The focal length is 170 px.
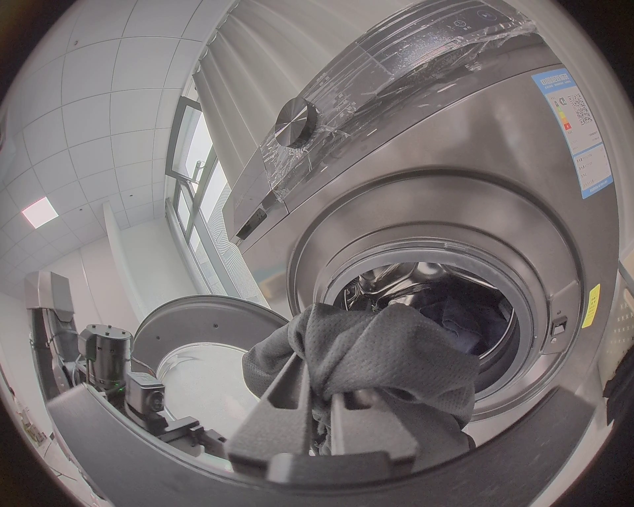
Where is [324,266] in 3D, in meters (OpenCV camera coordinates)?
(0.010, 0.019, 0.250)

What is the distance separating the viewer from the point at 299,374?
0.066m

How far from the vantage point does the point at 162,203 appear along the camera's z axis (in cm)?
274.8

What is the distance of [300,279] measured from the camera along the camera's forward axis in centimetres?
28.7

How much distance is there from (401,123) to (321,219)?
13.7 centimetres

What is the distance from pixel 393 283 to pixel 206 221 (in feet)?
9.141

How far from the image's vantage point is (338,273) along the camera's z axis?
22.7 cm

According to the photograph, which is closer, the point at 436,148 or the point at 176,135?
the point at 436,148

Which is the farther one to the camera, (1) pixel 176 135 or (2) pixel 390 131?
(1) pixel 176 135

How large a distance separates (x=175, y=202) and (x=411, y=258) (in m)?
4.263

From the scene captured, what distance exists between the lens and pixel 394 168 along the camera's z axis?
5.40 inches

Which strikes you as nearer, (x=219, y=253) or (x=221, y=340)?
(x=221, y=340)

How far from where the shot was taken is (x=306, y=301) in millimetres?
304

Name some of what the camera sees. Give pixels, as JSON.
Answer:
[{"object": "cloth", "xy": [390, 349]}]

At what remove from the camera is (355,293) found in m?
0.600

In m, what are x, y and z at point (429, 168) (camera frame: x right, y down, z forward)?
(0.096, -0.072, 0.121)

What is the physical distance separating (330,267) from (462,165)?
0.194m

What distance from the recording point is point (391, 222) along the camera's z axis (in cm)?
17.0
